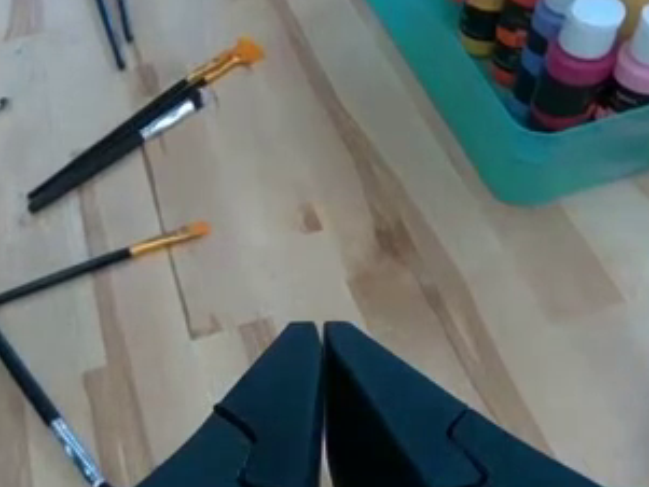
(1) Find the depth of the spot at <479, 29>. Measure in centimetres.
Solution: 45.5 cm
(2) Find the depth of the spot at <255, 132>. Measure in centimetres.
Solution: 43.7 cm
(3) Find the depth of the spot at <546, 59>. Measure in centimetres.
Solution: 37.8 cm
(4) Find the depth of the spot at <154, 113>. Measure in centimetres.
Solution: 44.2 cm
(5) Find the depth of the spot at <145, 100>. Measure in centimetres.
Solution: 45.4 cm
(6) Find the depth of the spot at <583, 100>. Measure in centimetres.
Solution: 37.7 cm
